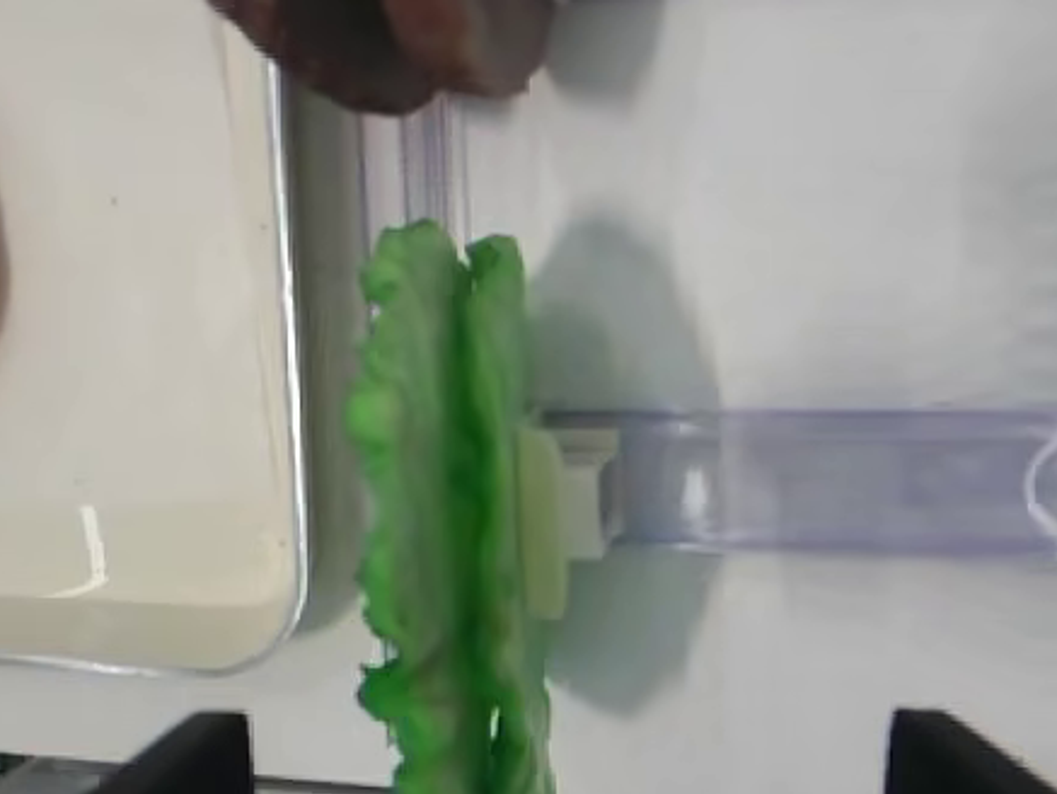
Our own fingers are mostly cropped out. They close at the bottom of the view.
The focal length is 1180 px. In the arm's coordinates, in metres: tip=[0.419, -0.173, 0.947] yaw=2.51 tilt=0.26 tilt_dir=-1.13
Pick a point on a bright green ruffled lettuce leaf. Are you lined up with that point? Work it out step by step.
Bright green ruffled lettuce leaf: at (436, 400)
Spot straight below the gripper: (725, 479)
Error right in the image ≈ -0.037 m
Error up in the image ≈ 0.030 m
Image right, in the arm's axes = (cos(yaw), sin(yaw)) = (cos(2.51), sin(2.51)) = (-0.807, 0.590)
Image up, in the arm's axes = (-sin(yaw), cos(yaw)) = (-0.590, -0.807)
Move = error right × image right + error up × image up = -0.037 × (-0.807, 0.590) + 0.030 × (-0.590, -0.807) = (0.012, -0.046) m
New position = tip + move = (0.419, -0.173) + (0.012, -0.046) = (0.431, -0.219) m
Length of the move = √(0.012² + (-0.046)²) = 0.048 m
Lined up (within 0.02 m)? 0.048 ≥ 0.02, so no
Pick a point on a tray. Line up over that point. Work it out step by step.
Tray: at (93, 507)
Spot straight below the gripper: (725, 479)
Error right in the image ≈ -0.166 m
Error up in the image ≈ -0.015 m
Image right, in the arm's axes = (cos(yaw), sin(yaw)) = (cos(2.51), sin(2.51)) = (-0.807, 0.590)
Image up, in the arm's axes = (-sin(yaw), cos(yaw)) = (-0.590, -0.807)
Move = error right × image right + error up × image up = -0.166 × (-0.807, 0.590) + (-0.015) × (-0.590, -0.807) = (0.143, -0.086) m
New position = tip + move = (0.419, -0.173) + (0.143, -0.086) = (0.562, -0.259) m
Length of the move = √(0.143² + (-0.086)²) = 0.167 m
Lined up already (within 0.02 m)? 0.167 ≥ 0.02, so no
